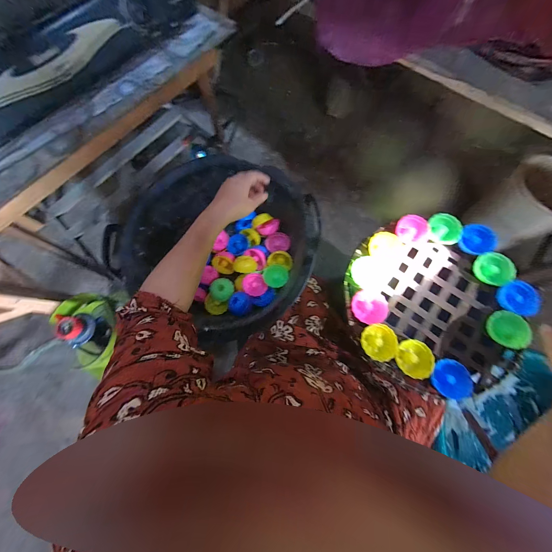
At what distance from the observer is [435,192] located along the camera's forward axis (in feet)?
3.017

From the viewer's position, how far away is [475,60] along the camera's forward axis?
0.525 m

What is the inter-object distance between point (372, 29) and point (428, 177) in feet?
1.728

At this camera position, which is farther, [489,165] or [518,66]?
[489,165]

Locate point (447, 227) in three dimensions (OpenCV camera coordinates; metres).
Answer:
(0.344, -0.098, 0.467)

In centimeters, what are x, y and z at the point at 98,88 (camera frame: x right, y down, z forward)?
(-39.9, -42.0, 52.1)

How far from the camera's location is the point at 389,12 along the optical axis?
2.000ft

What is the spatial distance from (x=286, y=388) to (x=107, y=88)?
73.5cm

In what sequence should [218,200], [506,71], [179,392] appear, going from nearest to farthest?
1. [179,392]
2. [218,200]
3. [506,71]

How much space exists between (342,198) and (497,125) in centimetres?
51.2

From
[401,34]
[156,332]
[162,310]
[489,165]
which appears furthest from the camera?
[489,165]

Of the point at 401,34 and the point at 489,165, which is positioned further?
the point at 489,165

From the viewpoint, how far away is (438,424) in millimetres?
547

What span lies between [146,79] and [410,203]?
0.990 m

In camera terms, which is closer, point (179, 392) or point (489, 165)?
point (179, 392)

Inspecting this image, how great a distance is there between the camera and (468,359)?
0.421 m

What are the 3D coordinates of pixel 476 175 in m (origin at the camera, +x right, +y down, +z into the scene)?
(0.687, -0.345, 0.796)

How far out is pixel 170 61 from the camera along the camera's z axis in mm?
543

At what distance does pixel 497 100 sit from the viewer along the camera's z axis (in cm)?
47.5

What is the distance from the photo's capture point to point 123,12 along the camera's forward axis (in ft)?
1.579

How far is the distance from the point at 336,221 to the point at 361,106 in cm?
48.6

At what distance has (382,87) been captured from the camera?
33.76 inches
